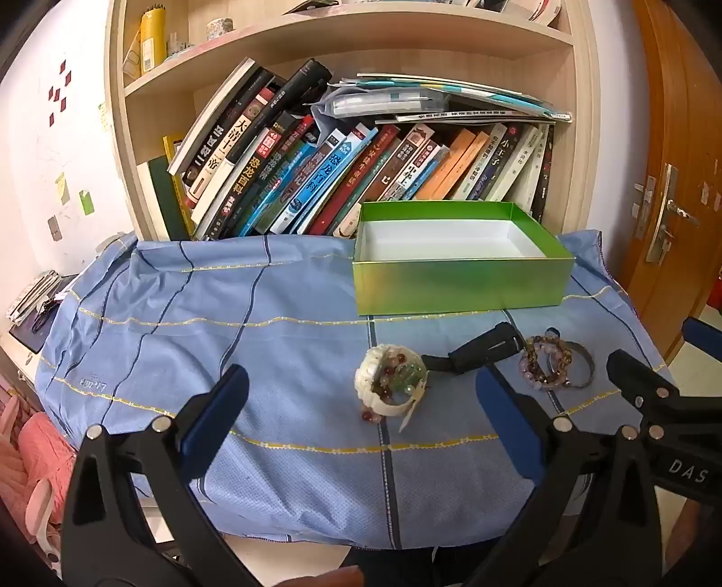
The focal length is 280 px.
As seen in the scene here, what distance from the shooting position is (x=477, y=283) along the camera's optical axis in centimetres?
29.3

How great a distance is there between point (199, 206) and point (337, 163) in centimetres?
26.6

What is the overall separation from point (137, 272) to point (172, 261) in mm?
76

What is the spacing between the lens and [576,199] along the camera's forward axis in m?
0.347

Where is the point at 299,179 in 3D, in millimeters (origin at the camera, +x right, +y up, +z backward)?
(-104, 184, -440)

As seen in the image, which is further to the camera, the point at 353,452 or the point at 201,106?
the point at 201,106

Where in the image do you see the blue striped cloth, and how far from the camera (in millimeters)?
(225, 342), 302 millimeters

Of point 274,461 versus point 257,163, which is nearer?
point 274,461

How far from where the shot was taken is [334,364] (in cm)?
27.0

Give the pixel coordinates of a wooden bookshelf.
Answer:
[346,34]

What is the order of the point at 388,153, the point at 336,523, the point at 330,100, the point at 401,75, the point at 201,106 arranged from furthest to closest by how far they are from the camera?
the point at 201,106, the point at 388,153, the point at 330,100, the point at 401,75, the point at 336,523

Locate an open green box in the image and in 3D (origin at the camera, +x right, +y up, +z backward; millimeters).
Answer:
(460,280), at (108, 7, -292)

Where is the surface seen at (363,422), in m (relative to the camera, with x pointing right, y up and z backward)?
(0.001, -0.115, -0.215)

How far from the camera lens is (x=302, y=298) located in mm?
368

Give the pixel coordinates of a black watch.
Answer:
(485, 350)

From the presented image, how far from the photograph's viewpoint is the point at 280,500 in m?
0.154

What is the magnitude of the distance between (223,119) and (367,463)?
1.706ft

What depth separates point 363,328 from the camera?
31.4 centimetres

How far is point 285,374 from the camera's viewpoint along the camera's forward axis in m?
0.262

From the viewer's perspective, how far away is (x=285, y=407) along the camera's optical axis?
9.04 inches

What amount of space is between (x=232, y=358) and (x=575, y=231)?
546 mm
